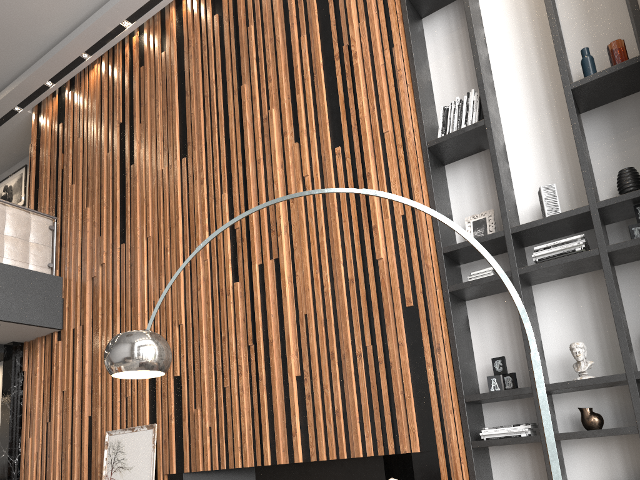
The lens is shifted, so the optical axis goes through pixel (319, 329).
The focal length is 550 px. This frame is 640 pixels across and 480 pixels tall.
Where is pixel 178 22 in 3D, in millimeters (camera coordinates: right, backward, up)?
(-1460, -5642, 3159)

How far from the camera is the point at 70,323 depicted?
5.91 meters

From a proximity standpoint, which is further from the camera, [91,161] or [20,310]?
[91,161]

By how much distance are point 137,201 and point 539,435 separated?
4.33m

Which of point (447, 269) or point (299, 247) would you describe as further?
point (299, 247)

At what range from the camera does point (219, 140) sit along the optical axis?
16.5ft

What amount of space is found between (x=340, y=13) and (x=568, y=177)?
2257 millimetres

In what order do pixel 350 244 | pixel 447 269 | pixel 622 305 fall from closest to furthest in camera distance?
pixel 622 305 < pixel 447 269 < pixel 350 244

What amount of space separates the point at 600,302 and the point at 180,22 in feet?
16.0

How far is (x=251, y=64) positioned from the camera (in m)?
4.87

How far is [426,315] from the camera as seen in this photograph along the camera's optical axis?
360cm

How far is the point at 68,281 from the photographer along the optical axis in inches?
239

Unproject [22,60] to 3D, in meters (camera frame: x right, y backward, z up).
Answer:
(-3.56, -6.55, 3.22)

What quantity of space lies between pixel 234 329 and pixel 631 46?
3465mm

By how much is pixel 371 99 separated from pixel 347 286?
4.64 feet

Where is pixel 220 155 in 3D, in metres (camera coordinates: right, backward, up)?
(-0.90, -4.95, 1.57)

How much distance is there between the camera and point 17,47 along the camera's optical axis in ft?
20.8

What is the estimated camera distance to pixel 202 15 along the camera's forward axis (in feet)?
17.7

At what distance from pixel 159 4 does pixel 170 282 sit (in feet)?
14.4

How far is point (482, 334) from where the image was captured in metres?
3.87

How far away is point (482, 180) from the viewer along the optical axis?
4.04 meters

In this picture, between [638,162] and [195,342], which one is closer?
[638,162]

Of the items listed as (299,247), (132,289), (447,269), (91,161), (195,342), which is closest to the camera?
(447,269)
